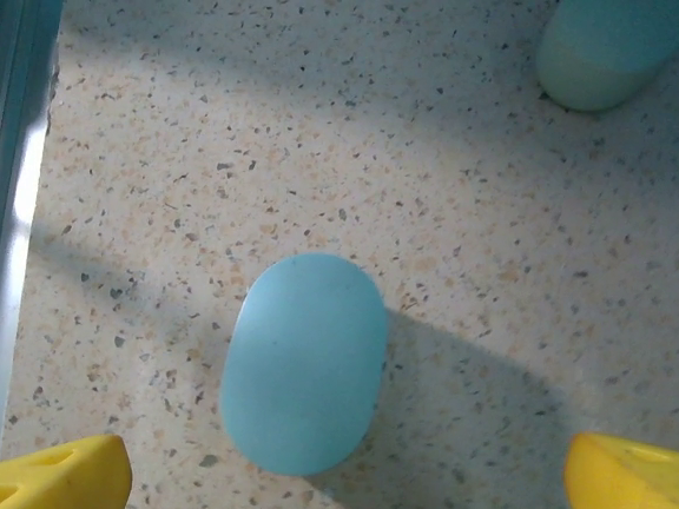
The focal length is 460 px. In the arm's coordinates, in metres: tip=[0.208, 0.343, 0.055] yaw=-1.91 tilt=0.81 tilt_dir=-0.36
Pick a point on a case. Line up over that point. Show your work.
Case: pixel (305, 363)
Spot straight below the gripper: (343, 458)
Gap right in the image ≈ -0.009 m
Gap up in the image ≈ 0.023 m
Image right, in the arm's axes = (cos(yaw), sin(yaw)) = (cos(-1.91), sin(-1.91)) = (-0.333, -0.943)
Image up, in the arm's axes = (-sin(yaw), cos(yaw)) = (0.943, -0.333)
Move = gap right · image right + gap up · image up = -0.009 · (-0.333, -0.943) + 0.023 · (0.943, -0.333) = (0.025, 0.001) m
New position = tip + move = (0.208, 0.343) + (0.025, 0.001) = (0.233, 0.344) m
Length of the move = √(0.025² + 0.001²) = 0.025 m
Lined up before moving (within 0.02 m)? 0.025 ≥ 0.02, so no
